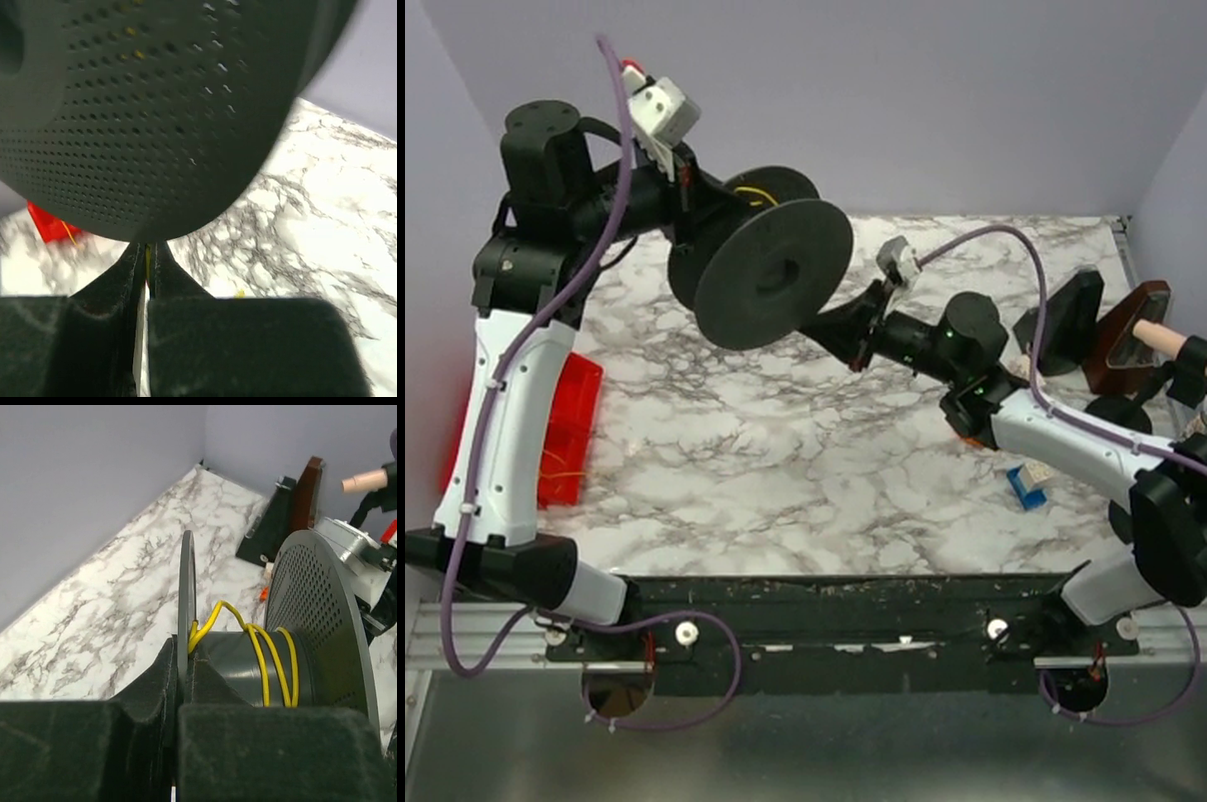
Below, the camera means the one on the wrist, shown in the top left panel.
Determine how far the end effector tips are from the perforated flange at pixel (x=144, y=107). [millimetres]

79

